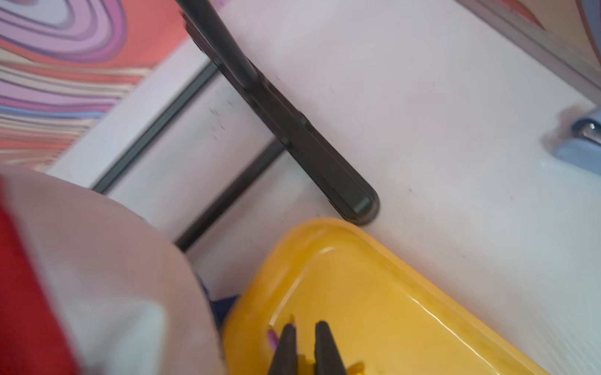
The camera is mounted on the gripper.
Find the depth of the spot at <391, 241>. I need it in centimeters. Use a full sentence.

Looking through the camera, the spot at <391, 241> is about 23.9 centimeters away.

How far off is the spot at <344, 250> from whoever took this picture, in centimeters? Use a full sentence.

Looking through the camera, the spot at <344, 250> is about 24.5 centimeters away.

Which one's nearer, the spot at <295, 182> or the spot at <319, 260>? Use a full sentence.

Between the spot at <295, 182> and the spot at <319, 260>, the one that comes first in depth is the spot at <319, 260>.

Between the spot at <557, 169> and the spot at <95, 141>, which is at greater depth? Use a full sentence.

Ranking the spot at <557, 169> and the spot at <95, 141> by depth, the farther comes out as the spot at <95, 141>.

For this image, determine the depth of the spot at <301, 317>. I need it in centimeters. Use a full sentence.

The spot at <301, 317> lies at roughly 24.5 centimeters from the camera.

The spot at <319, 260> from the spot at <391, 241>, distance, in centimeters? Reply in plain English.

Straight-line distance, the spot at <319, 260> to the spot at <391, 241>: 7.3 centimeters.

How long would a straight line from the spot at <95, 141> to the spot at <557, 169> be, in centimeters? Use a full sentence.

A string stretched from the spot at <95, 141> to the spot at <557, 169> would measure 62.8 centimeters.

